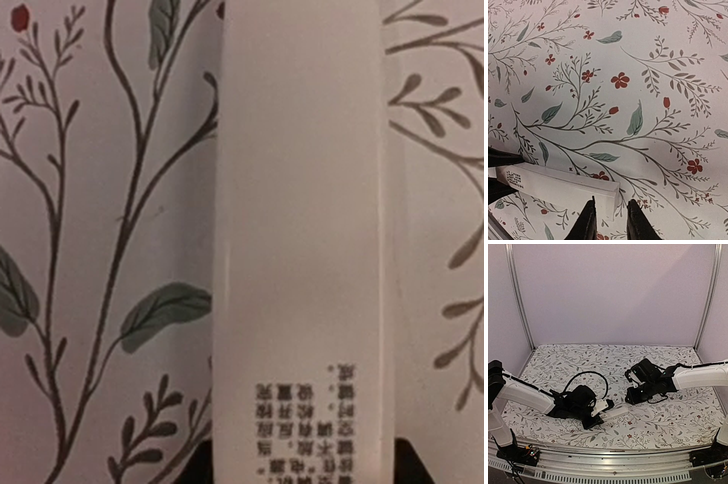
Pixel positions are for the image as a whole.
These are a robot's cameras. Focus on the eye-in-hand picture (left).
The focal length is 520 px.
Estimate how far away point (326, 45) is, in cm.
8.6
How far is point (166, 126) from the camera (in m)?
0.114
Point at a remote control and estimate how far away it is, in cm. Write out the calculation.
Position in the image: (302, 147)
Endpoints: (217, 217), (387, 217)
Size in pixels = 387 - 217 = 170 px
Physical size ≈ 2.7 cm
Distance from the camera = focal length × physical size / size in pixels = 520 × 2.7 / 170 = 8.3 cm
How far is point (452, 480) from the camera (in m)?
0.094
